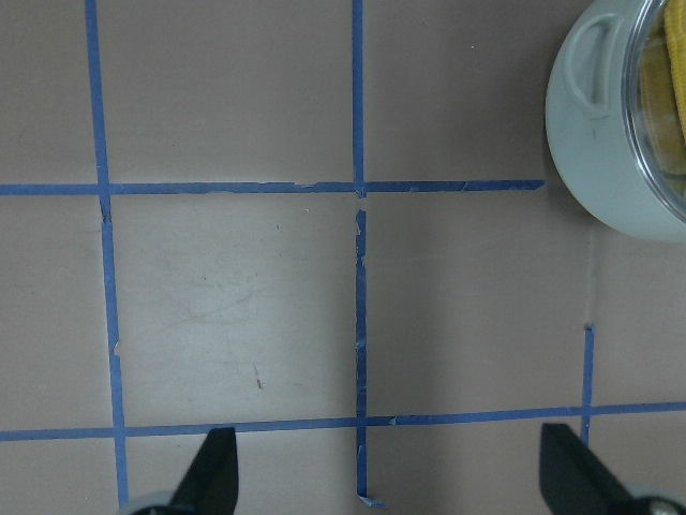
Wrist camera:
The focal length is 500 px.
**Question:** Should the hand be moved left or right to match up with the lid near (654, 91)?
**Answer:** The answer is right.

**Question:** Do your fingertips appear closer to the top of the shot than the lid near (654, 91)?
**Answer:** No.

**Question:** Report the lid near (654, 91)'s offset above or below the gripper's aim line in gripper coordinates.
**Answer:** Move 17.5 cm up.

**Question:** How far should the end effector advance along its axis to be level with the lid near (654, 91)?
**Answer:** Still 29.4 cm.

